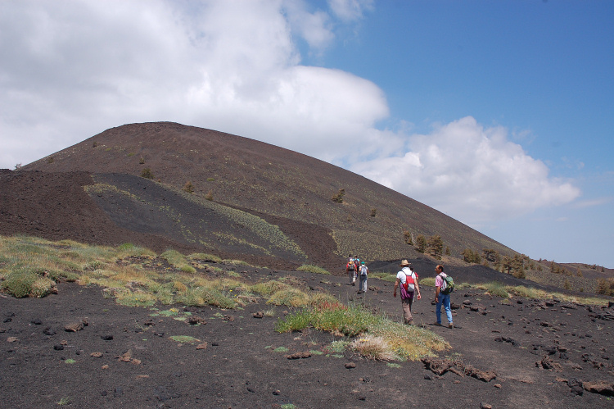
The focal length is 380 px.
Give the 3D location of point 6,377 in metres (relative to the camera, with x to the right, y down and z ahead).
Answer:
(-3.60, 2.07, 4.48)

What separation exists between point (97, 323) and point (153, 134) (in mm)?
76503

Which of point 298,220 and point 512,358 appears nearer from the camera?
point 512,358

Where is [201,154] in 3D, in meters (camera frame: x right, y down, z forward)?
(-19.22, -9.12, 68.50)

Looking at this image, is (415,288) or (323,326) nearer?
(323,326)

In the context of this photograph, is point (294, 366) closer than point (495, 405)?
No

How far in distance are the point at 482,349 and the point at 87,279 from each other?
1015cm

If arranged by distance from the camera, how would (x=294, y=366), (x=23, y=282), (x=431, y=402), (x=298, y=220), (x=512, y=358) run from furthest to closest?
(x=298, y=220), (x=23, y=282), (x=512, y=358), (x=294, y=366), (x=431, y=402)

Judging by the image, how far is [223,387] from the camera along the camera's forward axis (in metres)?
4.79

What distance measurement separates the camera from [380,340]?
20.6 feet

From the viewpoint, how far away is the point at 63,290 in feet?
31.0

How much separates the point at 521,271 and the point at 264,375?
38.3 meters

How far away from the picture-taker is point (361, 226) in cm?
5509

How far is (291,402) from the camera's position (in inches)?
175

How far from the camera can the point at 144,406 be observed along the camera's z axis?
409cm

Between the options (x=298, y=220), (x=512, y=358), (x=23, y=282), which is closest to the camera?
(x=512, y=358)

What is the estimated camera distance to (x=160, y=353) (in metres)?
5.97

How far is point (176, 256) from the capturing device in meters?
18.5

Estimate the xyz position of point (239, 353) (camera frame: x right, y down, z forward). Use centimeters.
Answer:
(-113, 249, 627)

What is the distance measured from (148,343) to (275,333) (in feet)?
8.16

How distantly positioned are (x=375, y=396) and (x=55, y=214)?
26.3 m

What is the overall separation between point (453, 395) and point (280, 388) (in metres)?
2.24

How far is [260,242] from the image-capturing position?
106 feet
